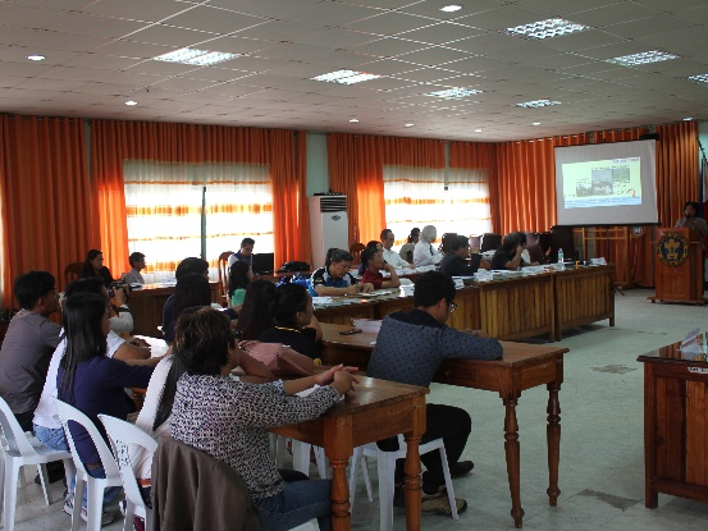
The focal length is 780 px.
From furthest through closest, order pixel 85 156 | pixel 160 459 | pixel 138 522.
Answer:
1. pixel 85 156
2. pixel 138 522
3. pixel 160 459

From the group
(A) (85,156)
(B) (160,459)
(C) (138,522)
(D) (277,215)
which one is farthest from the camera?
(D) (277,215)

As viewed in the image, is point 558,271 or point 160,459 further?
point 558,271

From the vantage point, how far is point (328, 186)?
1315 cm

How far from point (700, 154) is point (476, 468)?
10.8m

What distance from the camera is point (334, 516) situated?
2.77 meters

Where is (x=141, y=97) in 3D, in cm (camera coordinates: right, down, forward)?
(-241, -190, 886)

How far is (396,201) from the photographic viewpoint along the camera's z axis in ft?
46.2

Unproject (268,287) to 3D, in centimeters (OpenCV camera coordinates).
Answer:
(-43, 11, 389)

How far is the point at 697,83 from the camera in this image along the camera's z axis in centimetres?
970

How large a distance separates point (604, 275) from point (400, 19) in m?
4.73

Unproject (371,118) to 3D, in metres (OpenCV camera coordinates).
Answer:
(0.26, -2.15, 11.44)

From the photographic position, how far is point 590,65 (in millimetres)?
8260

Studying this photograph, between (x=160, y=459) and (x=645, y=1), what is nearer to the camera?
(x=160, y=459)

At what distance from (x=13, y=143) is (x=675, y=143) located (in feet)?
34.6

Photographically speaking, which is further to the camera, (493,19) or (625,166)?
(625,166)

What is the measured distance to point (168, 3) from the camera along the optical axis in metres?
5.28

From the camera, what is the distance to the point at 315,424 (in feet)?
9.29

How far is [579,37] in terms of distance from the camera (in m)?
6.95

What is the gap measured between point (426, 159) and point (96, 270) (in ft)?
23.6

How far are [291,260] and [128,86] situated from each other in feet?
16.2

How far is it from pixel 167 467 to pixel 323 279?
4.49 m

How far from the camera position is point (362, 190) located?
44.5ft
